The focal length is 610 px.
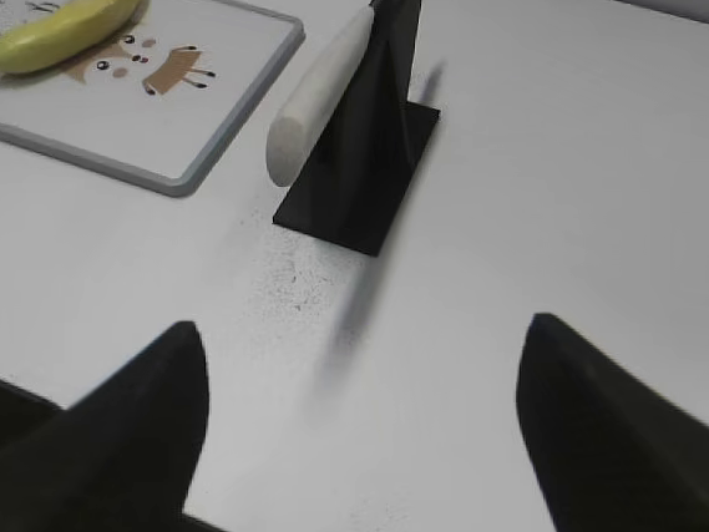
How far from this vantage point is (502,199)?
0.437m

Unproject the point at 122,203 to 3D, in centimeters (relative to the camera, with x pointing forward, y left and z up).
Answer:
(42.3, 15.8, 4.3)

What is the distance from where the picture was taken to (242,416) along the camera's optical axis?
34.2cm

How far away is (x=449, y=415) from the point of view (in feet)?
1.134

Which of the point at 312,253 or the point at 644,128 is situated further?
the point at 644,128

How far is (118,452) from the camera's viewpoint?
8.1 centimetres

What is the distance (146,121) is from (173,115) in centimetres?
2.0

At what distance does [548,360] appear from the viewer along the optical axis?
0.106 metres

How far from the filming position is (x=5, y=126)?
45.3 centimetres

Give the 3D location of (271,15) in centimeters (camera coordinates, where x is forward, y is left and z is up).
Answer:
(54.3, 7.5, 22.4)

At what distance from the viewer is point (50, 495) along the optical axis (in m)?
0.069

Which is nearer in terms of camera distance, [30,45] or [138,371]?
[138,371]

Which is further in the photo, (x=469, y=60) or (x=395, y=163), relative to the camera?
(x=469, y=60)

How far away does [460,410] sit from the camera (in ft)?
1.141

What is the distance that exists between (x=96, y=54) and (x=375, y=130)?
256mm

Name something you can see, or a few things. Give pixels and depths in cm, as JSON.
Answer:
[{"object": "knife stand", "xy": [360, 176], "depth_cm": 40.6}]

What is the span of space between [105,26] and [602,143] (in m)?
0.409

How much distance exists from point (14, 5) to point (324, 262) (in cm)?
38.3
